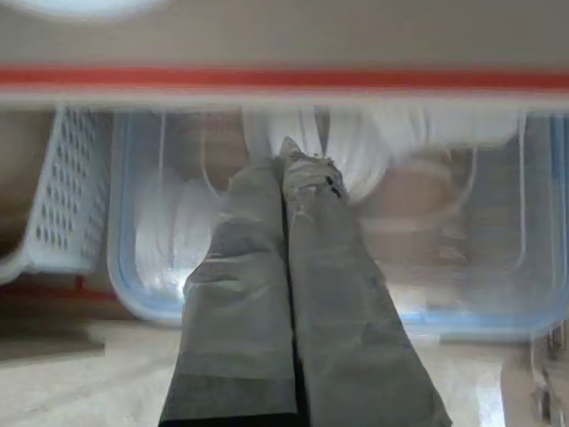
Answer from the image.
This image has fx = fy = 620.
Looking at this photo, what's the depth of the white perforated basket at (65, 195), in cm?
49.9
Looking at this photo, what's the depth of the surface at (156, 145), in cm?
44.8
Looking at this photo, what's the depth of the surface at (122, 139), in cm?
43.7
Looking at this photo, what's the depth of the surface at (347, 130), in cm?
43.1
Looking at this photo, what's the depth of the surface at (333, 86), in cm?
22.4
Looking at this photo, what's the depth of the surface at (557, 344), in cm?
49.2
